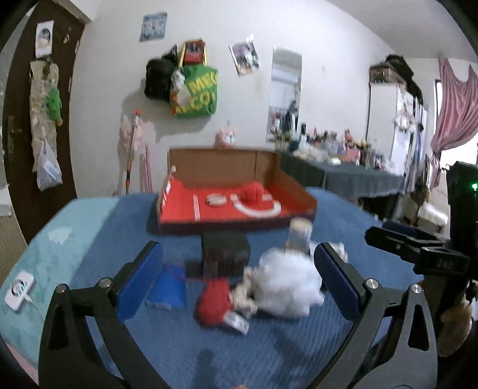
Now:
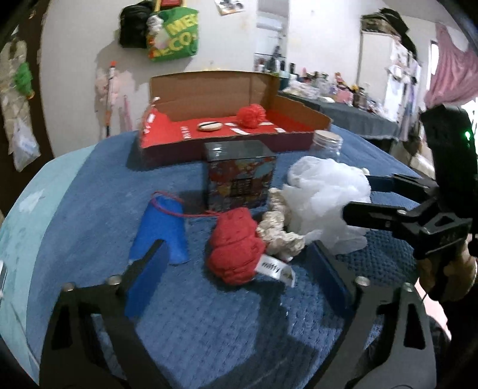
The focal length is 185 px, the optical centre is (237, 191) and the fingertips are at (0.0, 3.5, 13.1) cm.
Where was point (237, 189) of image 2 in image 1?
[222, 266]
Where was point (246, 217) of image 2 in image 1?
[224, 286]
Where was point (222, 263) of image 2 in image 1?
[203, 313]
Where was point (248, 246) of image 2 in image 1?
[220, 306]
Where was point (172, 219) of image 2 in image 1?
[177, 280]
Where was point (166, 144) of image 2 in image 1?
[177, 224]
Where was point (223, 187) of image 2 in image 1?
[213, 264]
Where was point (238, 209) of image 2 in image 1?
[221, 279]
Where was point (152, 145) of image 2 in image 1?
[167, 223]
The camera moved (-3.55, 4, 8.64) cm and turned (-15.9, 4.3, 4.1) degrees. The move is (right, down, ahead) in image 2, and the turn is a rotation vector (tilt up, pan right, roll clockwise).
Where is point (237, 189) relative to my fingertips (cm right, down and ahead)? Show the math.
In image 1: (222, 266)
Lens distortion: small
Without the rotation = (222, 266) rotated by (15.9, -4.3, -4.1) degrees = (213, 213)
Shift in x = 213 - 237 = -24 px
Pixels from centre = 213 - 237 = -24 px
Depth = (focal length × move right - pixels from centre × move ahead) / shift = (185 × (-3.55) - (-24) × 8.64) / (-24) = (-656.75 - (-207.36)) / (-24) = -449.39 / (-24) = 18.7 cm
Right of the camera = (x - centre x) × depth / focal length = (237 - 237) × 18.7 / 185 = 0.0 cm
Down from the camera = (y - centre y) × depth / focal length = (189 - 191) × 18.7 / 185 = -0.2 cm
From the fingertips = (right, down, depth) - fingertips = (0.0, -0.2, 18.7) - (0.0, 3.5, 13.1) = (0.0, -3.7, 5.6) cm
Would closing now pinch that exact spot? no
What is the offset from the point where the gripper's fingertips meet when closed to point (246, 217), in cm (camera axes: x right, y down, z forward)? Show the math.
In image 1: (224, 286)
Lens distortion: noticeable, but triangulation still works here
Without the rotation = (224, 286) rotated by (15.9, -4.3, -4.1) degrees = (216, 229)
Shift in x = 216 - 246 = -30 px
Pixels from centre = 216 - 237 = -21 px
Depth = (focal length × move right - pixels from centre × move ahead) / shift = (185 × (-3.55) - (-21) × 8.64) / (-30) = (-656.75 - (-181.44)) / (-30) = -475.31 / (-30) = 15.8 cm
Right of the camera = (x - centre x) × depth / focal length = (246 - 237) × 15.8 / 185 = 0.8 cm
Down from the camera = (y - centre y) × depth / focal length = (217 - 191) × 15.8 / 185 = 2.2 cm
From the fingertips = (right, down, depth) - fingertips = (0.8, 2.2, 15.8) - (0.0, 3.5, 13.1) = (0.8, -1.3, 2.7) cm
Would closing now pinch that exact spot? no
